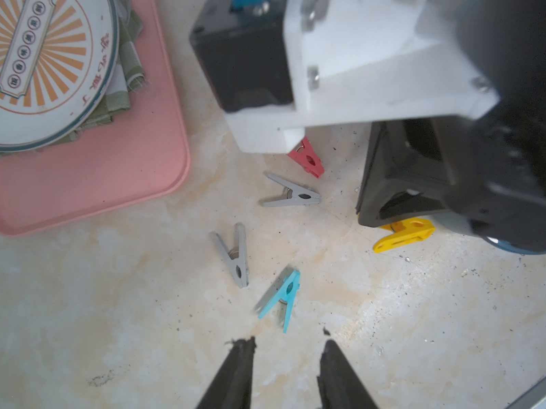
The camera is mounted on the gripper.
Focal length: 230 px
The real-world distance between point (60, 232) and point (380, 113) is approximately 12in.
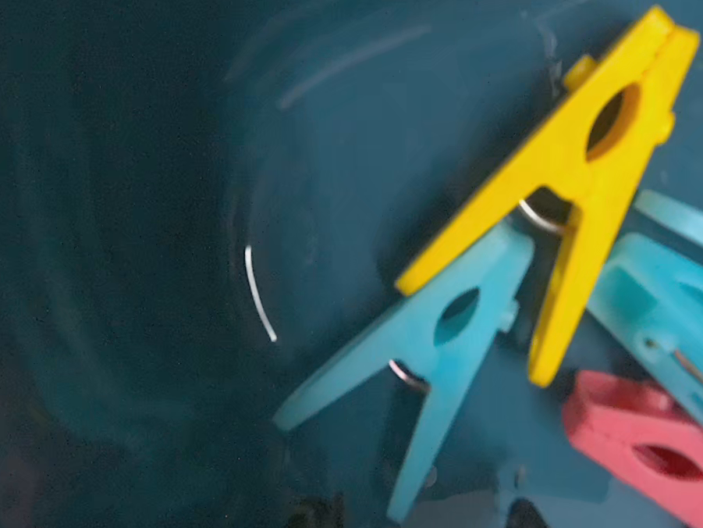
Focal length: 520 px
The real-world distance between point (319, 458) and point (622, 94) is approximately 3in.
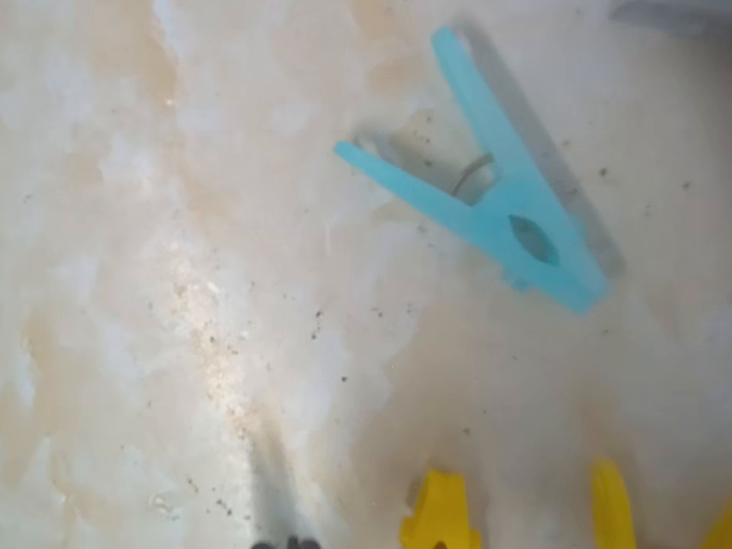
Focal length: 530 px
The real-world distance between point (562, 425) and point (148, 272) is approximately 4in.
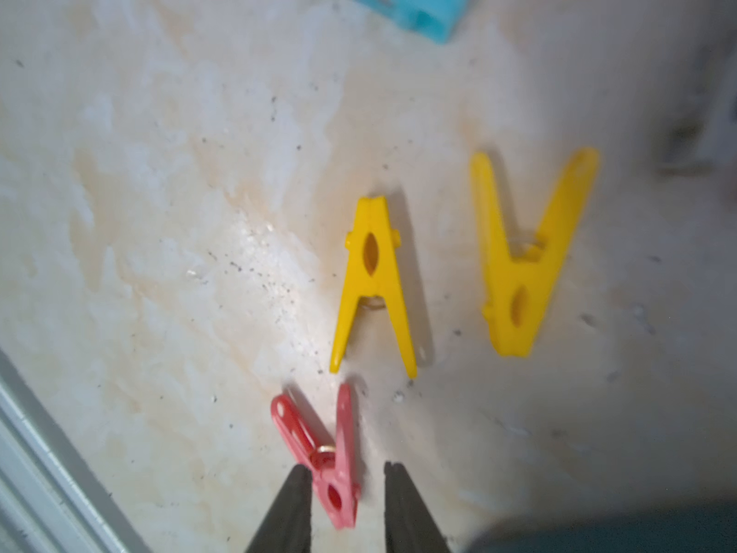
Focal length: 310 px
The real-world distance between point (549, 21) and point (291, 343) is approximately 5in.
